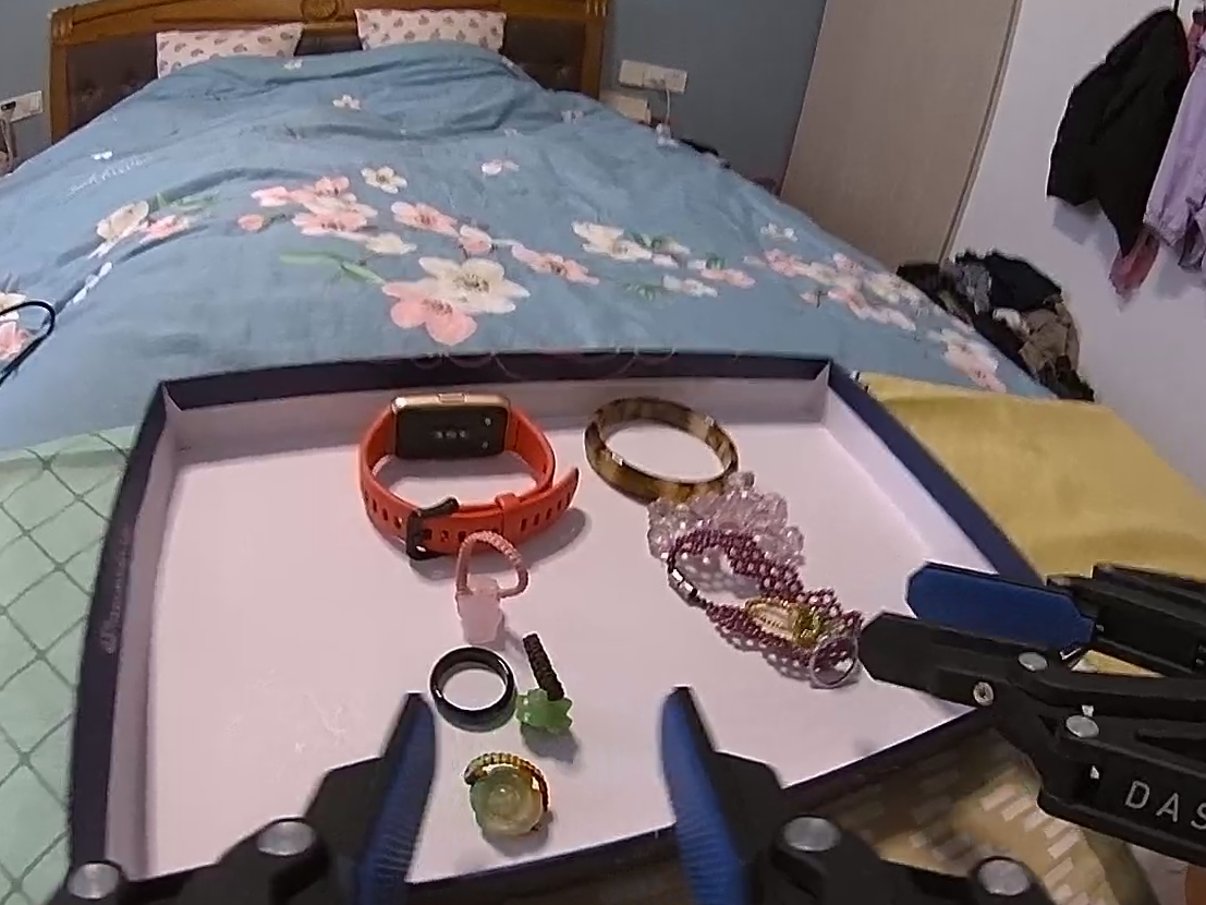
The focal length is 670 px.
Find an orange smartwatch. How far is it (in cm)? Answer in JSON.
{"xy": [445, 423], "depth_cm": 23.4}
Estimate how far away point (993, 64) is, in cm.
124.9
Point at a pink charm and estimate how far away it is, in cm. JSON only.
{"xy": [475, 595], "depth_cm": 18.9}
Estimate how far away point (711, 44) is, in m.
1.887
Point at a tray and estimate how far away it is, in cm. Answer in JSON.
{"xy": [257, 640], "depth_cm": 17.6}
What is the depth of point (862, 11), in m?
1.640
